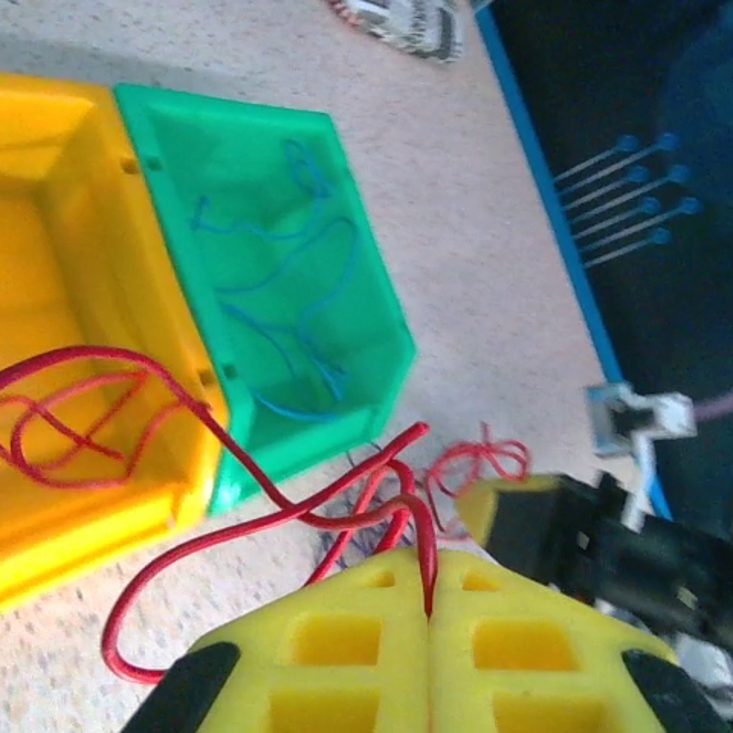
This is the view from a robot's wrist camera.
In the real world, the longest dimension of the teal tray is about 18.5 cm.
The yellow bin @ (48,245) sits 27.2 cm from the camera.
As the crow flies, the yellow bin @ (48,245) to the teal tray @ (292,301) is 13.1 cm.
